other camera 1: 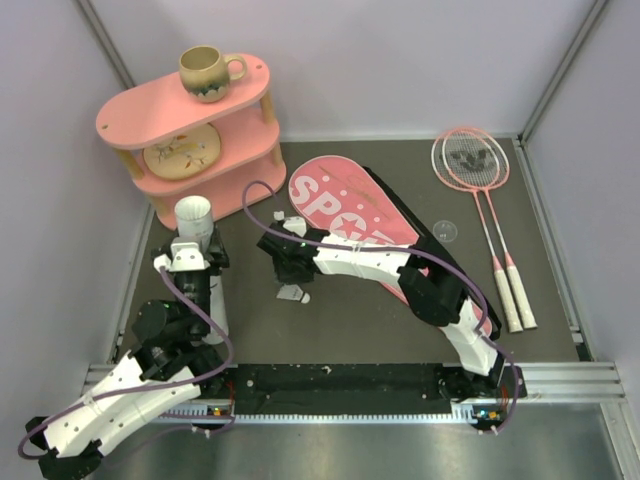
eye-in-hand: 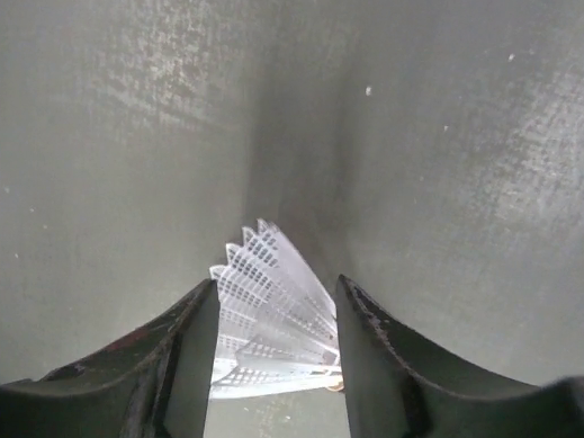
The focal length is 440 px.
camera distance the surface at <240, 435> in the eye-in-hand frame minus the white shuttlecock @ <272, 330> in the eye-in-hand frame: 53mm
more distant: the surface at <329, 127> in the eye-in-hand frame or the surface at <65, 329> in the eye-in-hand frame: the surface at <65, 329> in the eye-in-hand frame
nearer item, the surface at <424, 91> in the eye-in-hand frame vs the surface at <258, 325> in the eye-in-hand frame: the surface at <424, 91> in the eye-in-hand frame
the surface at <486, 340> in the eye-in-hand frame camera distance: 176mm
